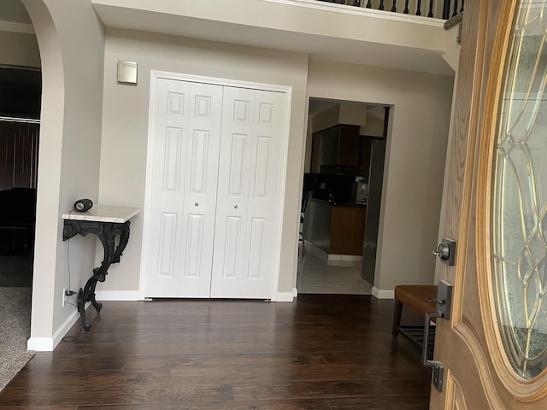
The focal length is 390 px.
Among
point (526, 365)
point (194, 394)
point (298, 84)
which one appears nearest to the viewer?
point (526, 365)

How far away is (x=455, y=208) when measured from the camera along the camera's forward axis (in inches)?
42.9

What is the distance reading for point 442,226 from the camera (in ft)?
10.5

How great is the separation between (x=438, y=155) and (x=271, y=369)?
299 cm

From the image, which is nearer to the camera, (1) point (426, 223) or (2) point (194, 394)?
(2) point (194, 394)

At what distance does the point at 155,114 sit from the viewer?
3.57 m

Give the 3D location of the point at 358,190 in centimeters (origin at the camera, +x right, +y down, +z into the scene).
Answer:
(155, -27, 709)

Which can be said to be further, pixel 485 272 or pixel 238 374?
pixel 238 374

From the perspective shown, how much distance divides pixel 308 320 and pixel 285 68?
2362mm

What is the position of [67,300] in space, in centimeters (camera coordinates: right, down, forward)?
(-152, 70, 287)

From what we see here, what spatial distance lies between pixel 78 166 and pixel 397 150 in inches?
122

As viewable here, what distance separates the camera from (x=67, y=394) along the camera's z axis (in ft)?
6.98

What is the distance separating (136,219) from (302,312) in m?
1.77

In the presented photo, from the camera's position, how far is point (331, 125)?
725 centimetres

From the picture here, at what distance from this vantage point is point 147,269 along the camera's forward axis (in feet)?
12.0

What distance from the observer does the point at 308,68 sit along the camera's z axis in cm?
398

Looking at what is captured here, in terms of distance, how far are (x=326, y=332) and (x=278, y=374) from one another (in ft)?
2.71

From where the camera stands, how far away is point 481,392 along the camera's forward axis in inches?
35.9

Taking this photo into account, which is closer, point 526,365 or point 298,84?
point 526,365

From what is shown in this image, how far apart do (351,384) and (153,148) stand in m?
2.57

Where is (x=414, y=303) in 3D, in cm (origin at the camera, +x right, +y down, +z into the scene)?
(105, 74, 292)

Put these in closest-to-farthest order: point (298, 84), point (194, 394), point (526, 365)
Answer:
point (526, 365), point (194, 394), point (298, 84)

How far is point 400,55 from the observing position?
3.62 meters
